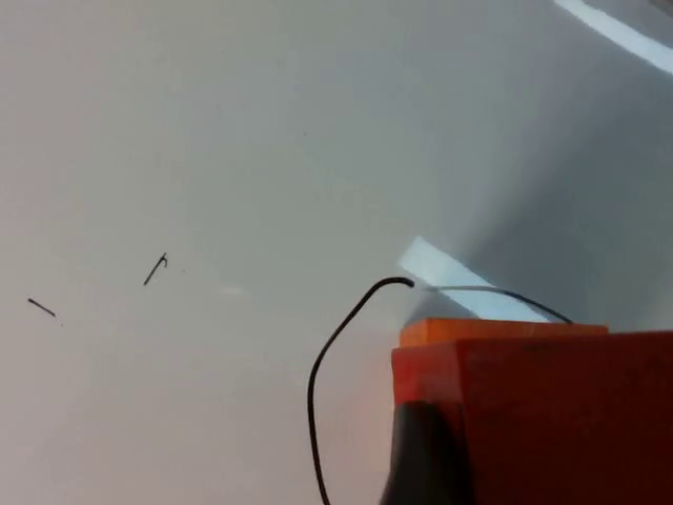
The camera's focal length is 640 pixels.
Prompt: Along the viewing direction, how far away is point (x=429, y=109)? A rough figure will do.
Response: 24 centimetres

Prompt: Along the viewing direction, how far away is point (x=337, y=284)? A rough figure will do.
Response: 23 centimetres

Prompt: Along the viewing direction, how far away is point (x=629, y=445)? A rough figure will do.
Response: 11 centimetres

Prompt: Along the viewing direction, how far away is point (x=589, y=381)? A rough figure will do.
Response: 11 centimetres

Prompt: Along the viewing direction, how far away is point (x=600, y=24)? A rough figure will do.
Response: 25 centimetres

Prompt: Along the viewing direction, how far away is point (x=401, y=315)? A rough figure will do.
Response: 23 centimetres

